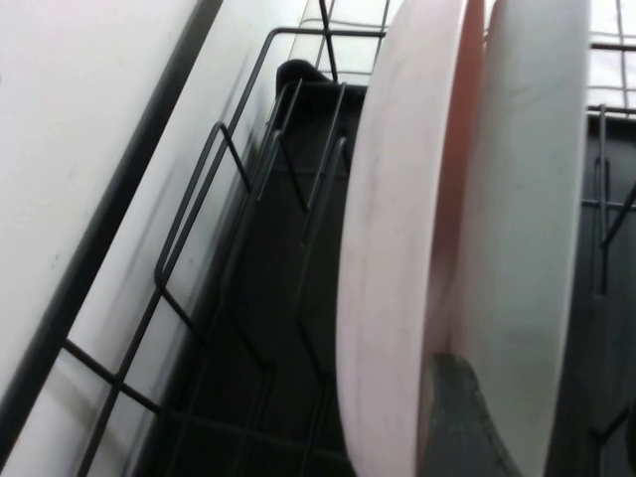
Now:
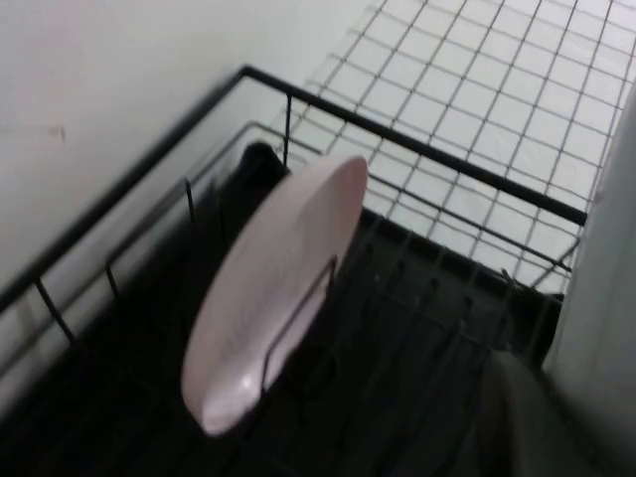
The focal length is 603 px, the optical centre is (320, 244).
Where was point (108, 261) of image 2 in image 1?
[159, 277]
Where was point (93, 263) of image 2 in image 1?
[141, 292]
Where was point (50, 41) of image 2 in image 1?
out of view
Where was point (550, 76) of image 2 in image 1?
out of view
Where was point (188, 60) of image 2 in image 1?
out of view
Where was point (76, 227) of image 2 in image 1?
[90, 240]
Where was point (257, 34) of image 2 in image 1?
out of view
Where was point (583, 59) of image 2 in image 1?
out of view
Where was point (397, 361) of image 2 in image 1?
[599, 275]
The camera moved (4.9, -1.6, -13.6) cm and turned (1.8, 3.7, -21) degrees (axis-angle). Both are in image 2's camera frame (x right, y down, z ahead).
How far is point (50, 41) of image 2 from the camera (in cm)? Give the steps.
Same point in image 1: out of view, so can't triangulate
Depth: about 25.8 cm
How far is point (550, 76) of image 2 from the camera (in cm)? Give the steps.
Same point in image 1: out of view, so can't triangulate
Depth: about 67.9 cm
